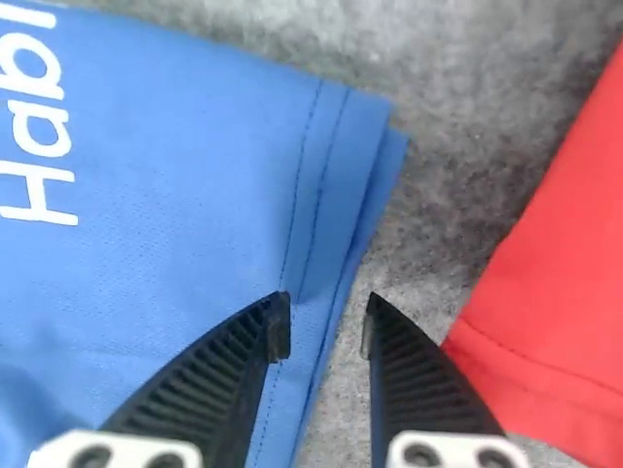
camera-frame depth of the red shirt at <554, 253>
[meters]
About 0.095 meters.
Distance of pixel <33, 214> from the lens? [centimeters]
About 12.4 centimeters.
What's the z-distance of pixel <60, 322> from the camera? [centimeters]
About 14.0 centimeters.
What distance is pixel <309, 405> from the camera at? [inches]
About 6.0 inches.
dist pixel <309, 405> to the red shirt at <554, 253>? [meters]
About 0.095 meters.
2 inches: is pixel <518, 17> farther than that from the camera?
Yes.
